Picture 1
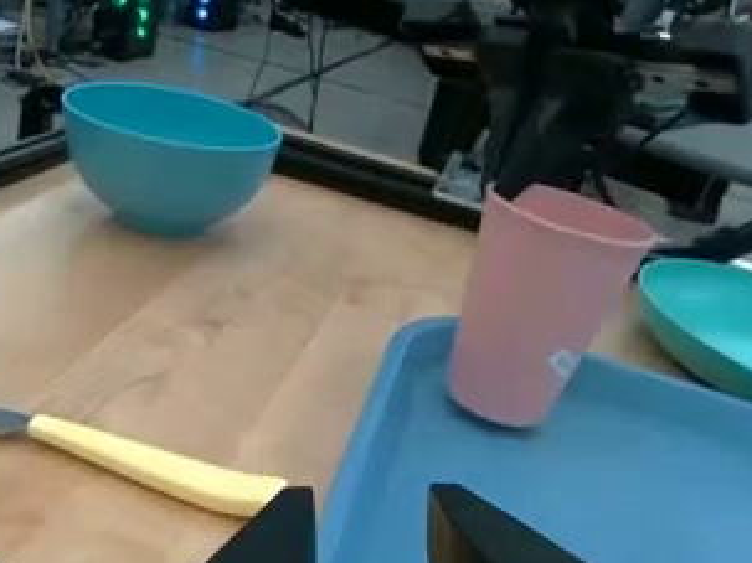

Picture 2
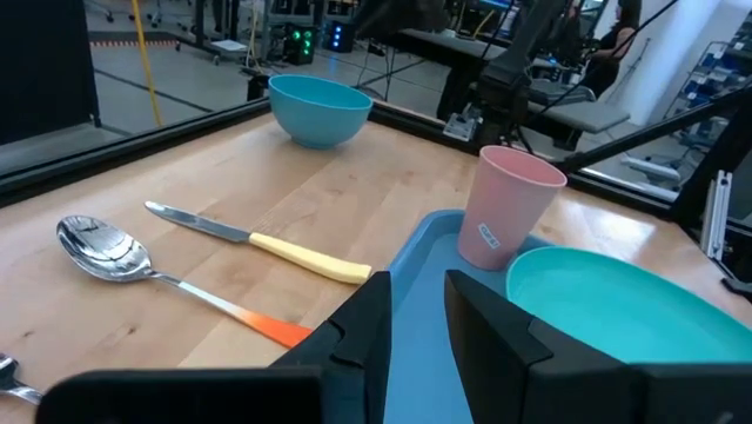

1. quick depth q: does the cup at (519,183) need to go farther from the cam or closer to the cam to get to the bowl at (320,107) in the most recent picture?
Farther
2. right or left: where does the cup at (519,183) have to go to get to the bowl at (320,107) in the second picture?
Left
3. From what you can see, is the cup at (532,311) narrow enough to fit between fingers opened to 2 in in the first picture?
No
